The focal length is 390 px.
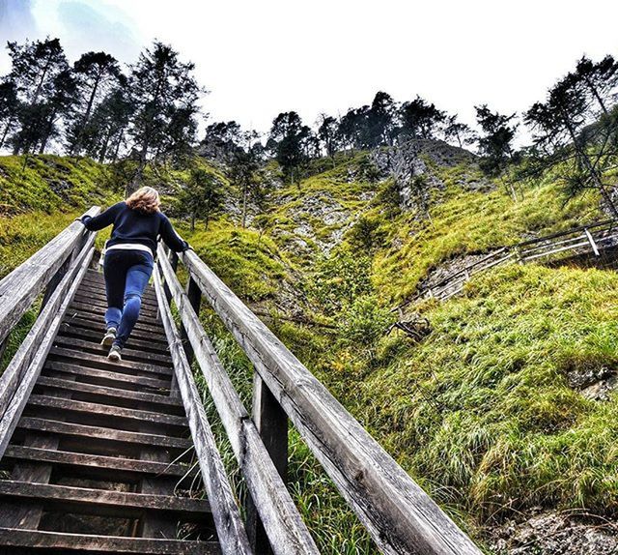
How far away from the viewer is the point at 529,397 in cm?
567

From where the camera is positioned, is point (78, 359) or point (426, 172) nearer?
point (78, 359)

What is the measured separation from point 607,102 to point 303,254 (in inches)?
785

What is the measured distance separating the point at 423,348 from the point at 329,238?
2584cm

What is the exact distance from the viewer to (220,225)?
29.3 metres

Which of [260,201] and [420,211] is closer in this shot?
[420,211]

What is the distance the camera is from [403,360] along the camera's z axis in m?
9.19

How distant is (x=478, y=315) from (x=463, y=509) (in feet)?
22.9

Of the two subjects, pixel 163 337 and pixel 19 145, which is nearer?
pixel 163 337

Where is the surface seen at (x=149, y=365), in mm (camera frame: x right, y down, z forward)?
(-1525, 843, 3730)

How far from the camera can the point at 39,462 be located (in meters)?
2.23

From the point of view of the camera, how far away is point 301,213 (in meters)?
40.5

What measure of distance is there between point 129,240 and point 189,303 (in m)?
1.04

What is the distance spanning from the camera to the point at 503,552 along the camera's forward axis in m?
3.64

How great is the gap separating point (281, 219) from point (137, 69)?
780 inches

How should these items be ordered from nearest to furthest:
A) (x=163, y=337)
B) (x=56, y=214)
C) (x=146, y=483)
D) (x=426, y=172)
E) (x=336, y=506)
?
(x=146, y=483) → (x=336, y=506) → (x=163, y=337) → (x=56, y=214) → (x=426, y=172)

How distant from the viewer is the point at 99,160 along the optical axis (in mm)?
41594

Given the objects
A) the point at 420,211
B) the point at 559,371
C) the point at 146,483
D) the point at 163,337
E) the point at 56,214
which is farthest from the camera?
the point at 420,211

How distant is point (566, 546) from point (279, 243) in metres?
29.4

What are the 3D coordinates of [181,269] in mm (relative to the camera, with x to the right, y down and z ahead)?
(-4124, -265, 12602)

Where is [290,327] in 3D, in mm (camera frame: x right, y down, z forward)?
(-494, 1305, 10258)

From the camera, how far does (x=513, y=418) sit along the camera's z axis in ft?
17.6

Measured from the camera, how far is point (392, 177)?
4656cm
